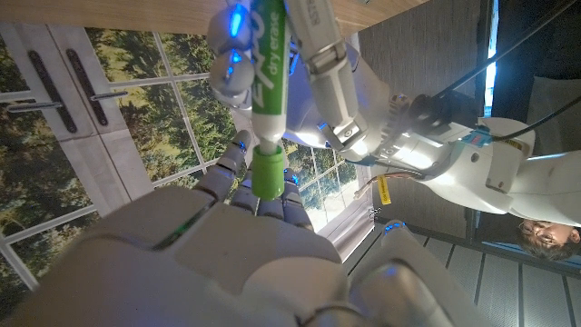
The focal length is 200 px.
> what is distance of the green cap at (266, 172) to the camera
About 9.7cm.
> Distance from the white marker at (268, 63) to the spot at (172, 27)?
About 49.6cm.
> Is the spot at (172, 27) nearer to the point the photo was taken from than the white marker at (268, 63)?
No.
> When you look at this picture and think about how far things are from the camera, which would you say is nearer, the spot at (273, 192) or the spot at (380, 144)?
The spot at (273, 192).
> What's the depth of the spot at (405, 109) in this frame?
About 17.1cm.
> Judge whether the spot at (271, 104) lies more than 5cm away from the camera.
Yes.
